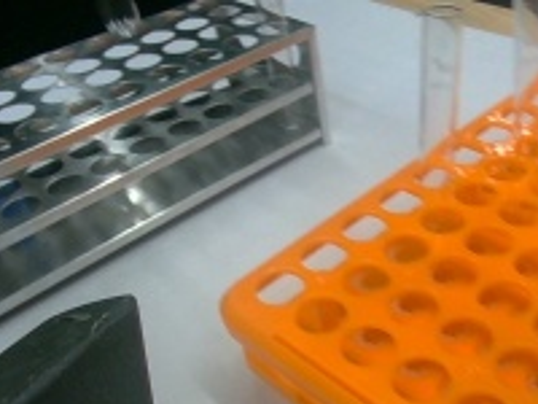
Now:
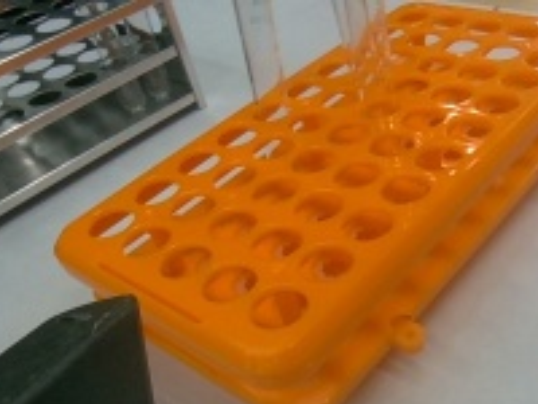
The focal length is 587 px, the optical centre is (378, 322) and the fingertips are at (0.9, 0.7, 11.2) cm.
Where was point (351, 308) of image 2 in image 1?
out of view
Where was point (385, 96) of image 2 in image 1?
out of view
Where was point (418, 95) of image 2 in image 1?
out of view
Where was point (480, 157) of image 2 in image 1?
out of view
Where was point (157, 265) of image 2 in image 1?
[337, 345]
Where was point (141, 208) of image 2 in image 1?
[309, 273]
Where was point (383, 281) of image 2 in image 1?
out of view
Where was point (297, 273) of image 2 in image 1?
[494, 377]
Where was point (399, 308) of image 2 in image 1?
out of view
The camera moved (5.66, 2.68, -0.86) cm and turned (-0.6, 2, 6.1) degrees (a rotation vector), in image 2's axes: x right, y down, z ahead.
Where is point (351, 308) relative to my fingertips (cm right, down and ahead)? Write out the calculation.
Same point in image 1: out of view, so can't triangulate
Depth by eye ≈ 18.0 cm
Right of the camera = (x - centre x) · depth / focal length = (351 - 378) · 18.0 / 587 = -0.8 cm
Down from the camera = (y - centre y) · depth / focal length = (308 - 322) · 18.0 / 587 = -0.4 cm
From the fingertips = (right, down, depth) - fingertips = (-0.8, -0.4, 18.0) - (0.9, 0.7, 11.2) = (-1.7, -1.1, 6.8) cm
If I closed now, would that point be between the fingertips? no
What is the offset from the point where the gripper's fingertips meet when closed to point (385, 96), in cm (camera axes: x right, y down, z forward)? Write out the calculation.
Same point in image 1: out of view, so can't triangulate
Depth by eye ≈ 26.1 cm
Right of the camera = (x - centre x) · depth / focal length = (385 - 378) · 26.1 / 587 = 0.3 cm
Down from the camera = (y - centre y) · depth / focal length = (96 - 322) · 26.1 / 587 = -10.0 cm
From the fingertips = (right, down, depth) - fingertips = (0.3, -10.0, 26.1) - (0.9, 0.7, 11.2) = (-0.6, -10.7, 14.9) cm
If I closed now, would that point be between the fingertips? no
